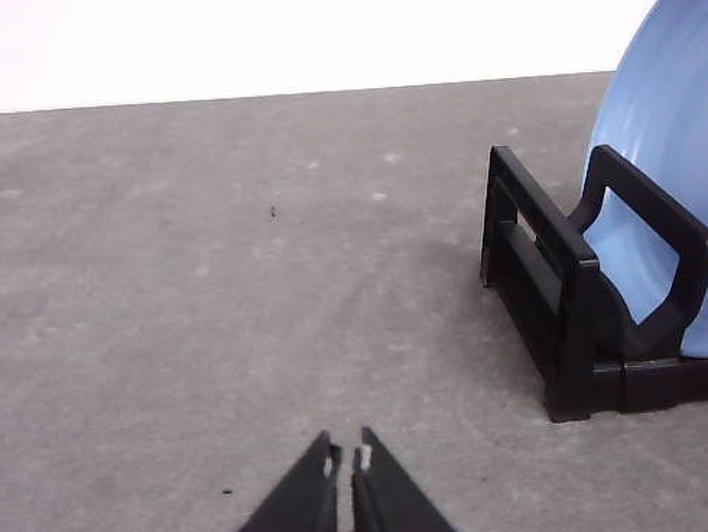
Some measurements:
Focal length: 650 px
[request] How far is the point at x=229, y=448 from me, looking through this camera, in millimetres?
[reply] Around 275 mm.
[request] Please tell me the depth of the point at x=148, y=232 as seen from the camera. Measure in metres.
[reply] 0.453 m or so.
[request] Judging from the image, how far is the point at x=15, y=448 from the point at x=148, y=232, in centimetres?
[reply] Just about 20.0 cm.
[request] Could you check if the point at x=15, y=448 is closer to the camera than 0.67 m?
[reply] yes
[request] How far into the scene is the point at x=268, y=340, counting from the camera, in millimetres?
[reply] About 339 mm.
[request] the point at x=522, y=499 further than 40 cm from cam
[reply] no
